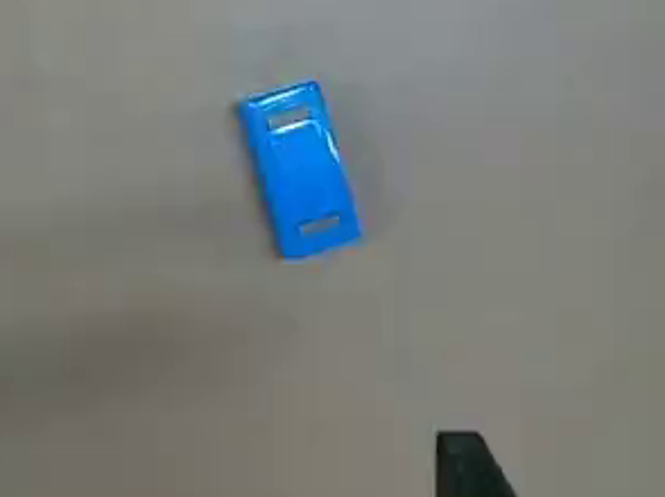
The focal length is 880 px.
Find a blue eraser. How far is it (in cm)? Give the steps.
Position in the image: (288, 123)
Edges: (278, 91), (323, 250)
Span in the image = sqrt((323 - 278)**2 + (250 - 91)**2) = 165 px
Actual span ~ 10.6 cm
Distance = focal length * actual span / span in the image = 880 * 10.6 / 165 = 56.5 cm
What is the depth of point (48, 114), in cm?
59.2
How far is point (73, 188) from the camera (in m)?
0.594
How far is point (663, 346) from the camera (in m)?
0.599
